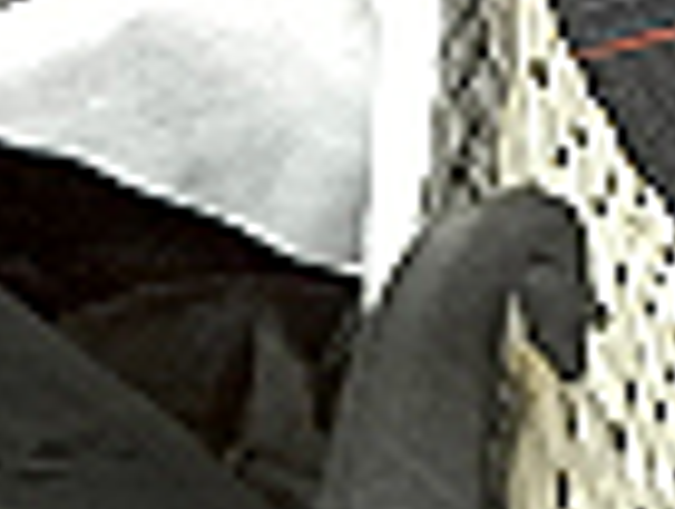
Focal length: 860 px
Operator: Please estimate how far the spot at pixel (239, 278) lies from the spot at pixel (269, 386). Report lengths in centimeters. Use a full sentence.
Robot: Between the spot at pixel (239, 278) and the spot at pixel (269, 386), the distance is 3.3 cm.
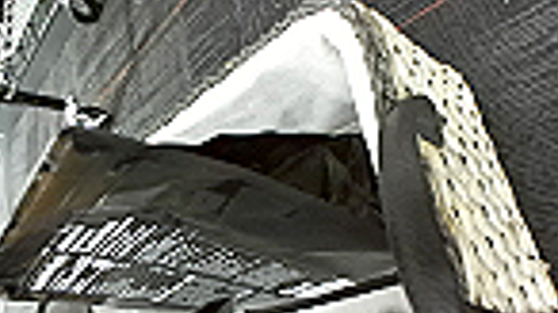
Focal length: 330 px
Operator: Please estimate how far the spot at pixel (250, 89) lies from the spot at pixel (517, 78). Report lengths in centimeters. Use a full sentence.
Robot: Between the spot at pixel (250, 89) and the spot at pixel (517, 78), the distance is 20.7 cm.
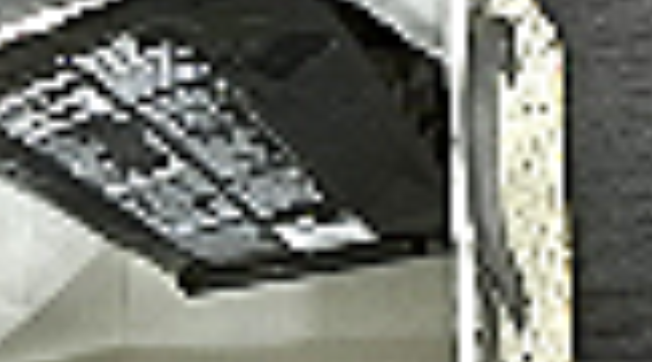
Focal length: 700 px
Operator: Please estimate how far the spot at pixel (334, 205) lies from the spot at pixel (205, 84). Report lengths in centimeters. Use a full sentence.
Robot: Between the spot at pixel (334, 205) and the spot at pixel (205, 84), the distance is 12.1 cm.
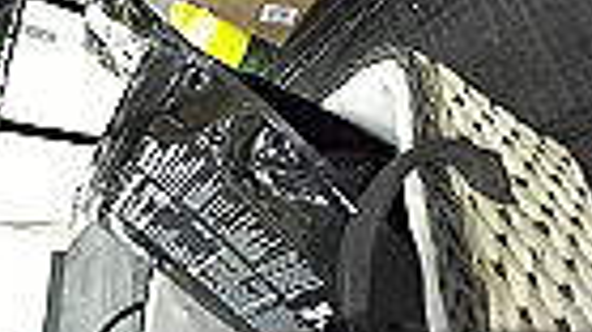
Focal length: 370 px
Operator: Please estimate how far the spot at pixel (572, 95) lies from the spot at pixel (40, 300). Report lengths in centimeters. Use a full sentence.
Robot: Between the spot at pixel (572, 95) and the spot at pixel (40, 300), the distance is 327.1 cm.
